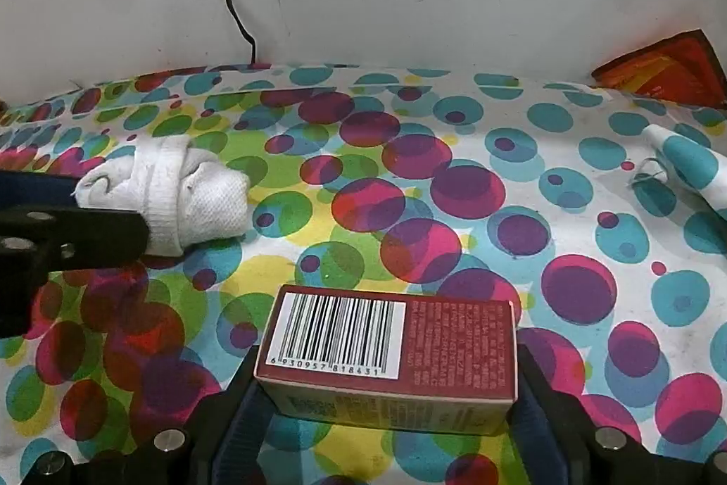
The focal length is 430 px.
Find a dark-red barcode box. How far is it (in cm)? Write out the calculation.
Pixel: (381, 360)
Edge pixels: (259, 351), (515, 370)
Size in pixels = √((515 − 259)² + (370 − 351)²) = 257 px
True size ≈ 5.9 cm
Depth = focal length × true size ÷ size in pixels = 430 × 5.9 ÷ 257 = 9.9 cm
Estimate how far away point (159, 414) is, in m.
0.115
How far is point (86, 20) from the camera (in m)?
0.179
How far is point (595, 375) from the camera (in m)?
0.118
